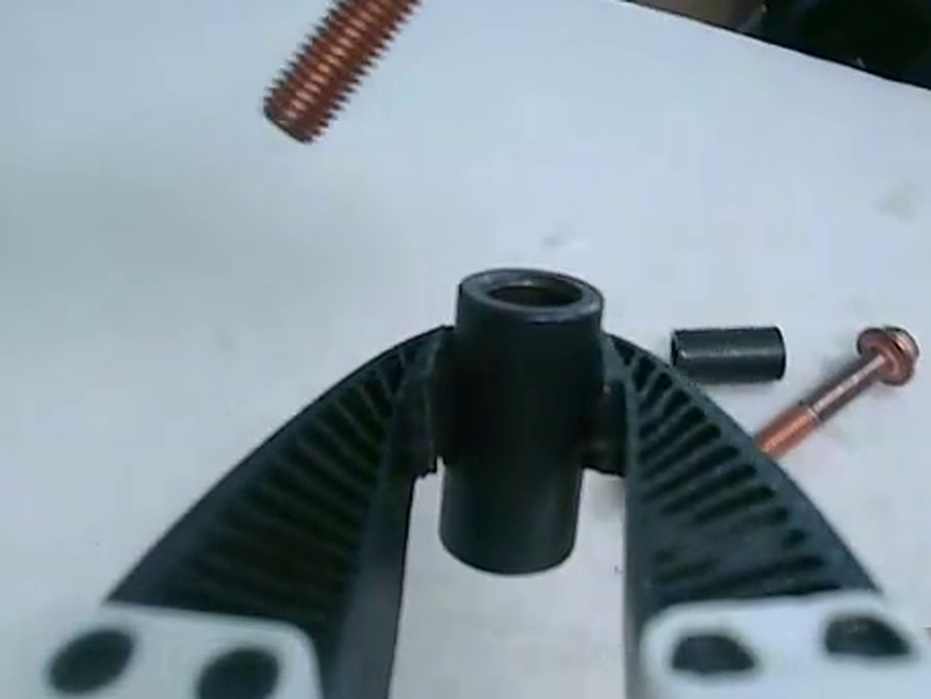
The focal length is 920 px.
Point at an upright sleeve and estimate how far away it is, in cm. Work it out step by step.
Location: (519, 424)
Edge pixels: (515, 268), (531, 572)
Size in pixels = sqrt((531 - 515)^2 + (572 - 268)^2) = 304 px
Real size: about 4.2 cm
Depth = focal length * real size / size in pixels = 920 * 4.2 / 304 = 12.7 cm
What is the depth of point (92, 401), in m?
0.302
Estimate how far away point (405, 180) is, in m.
0.411
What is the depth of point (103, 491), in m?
0.273
